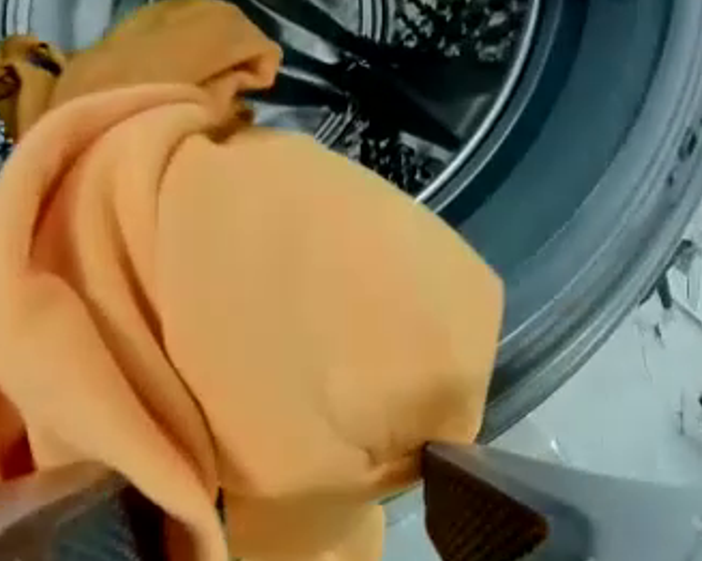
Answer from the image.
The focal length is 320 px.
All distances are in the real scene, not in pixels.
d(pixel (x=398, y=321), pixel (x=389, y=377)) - 15 mm
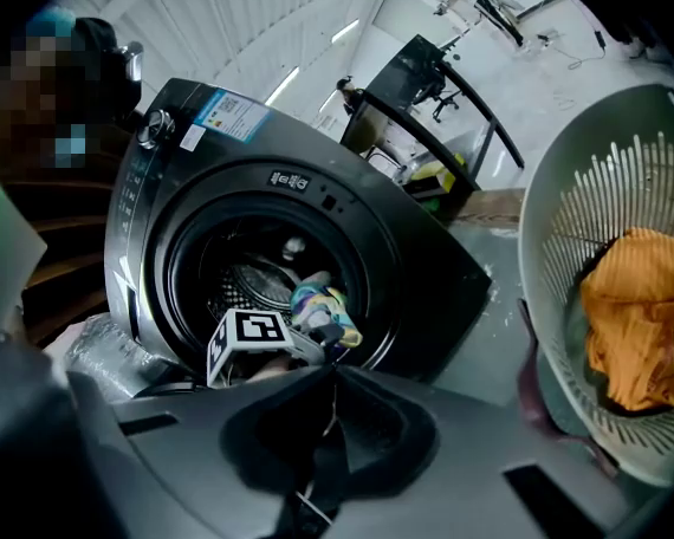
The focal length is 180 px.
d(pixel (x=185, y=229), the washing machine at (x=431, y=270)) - 427 mm
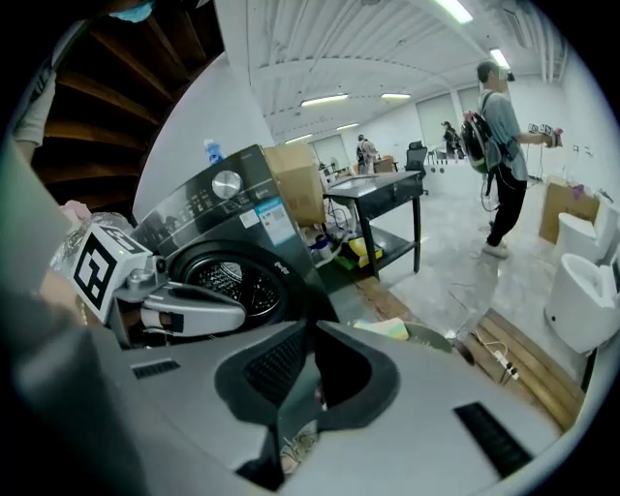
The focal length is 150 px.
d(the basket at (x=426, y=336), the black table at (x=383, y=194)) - 641 mm
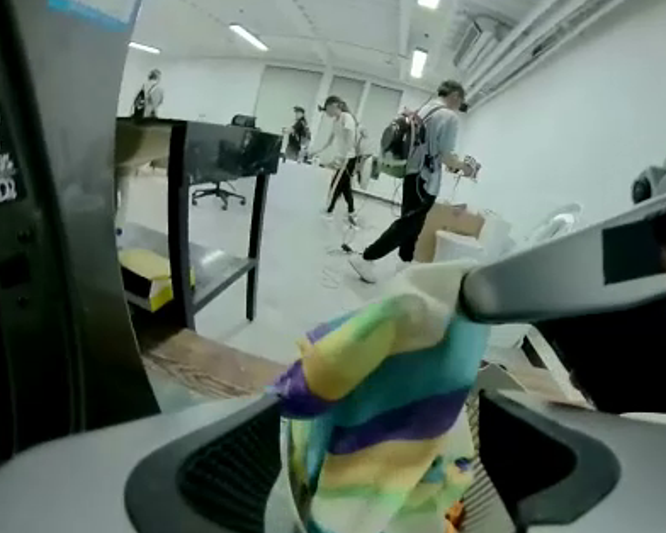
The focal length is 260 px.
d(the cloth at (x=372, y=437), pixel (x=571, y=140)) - 2248 mm
